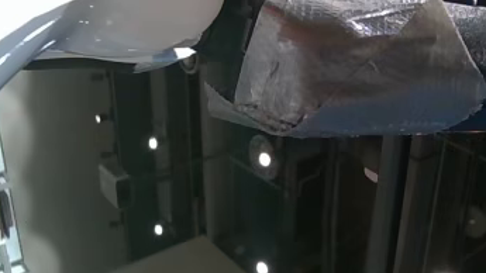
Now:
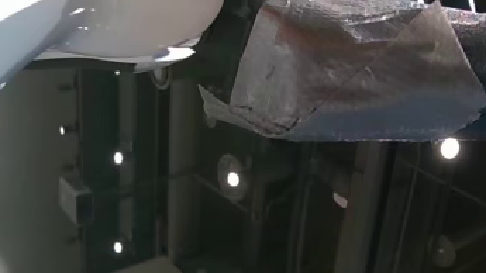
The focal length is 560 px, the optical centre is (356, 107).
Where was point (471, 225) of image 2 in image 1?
out of view
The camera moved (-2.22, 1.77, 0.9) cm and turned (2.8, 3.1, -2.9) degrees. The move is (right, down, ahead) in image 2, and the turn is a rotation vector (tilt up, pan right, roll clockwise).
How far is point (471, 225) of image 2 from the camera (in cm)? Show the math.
In image 1: out of view, so can't triangulate
Estimated depth ≈ 299.2 cm
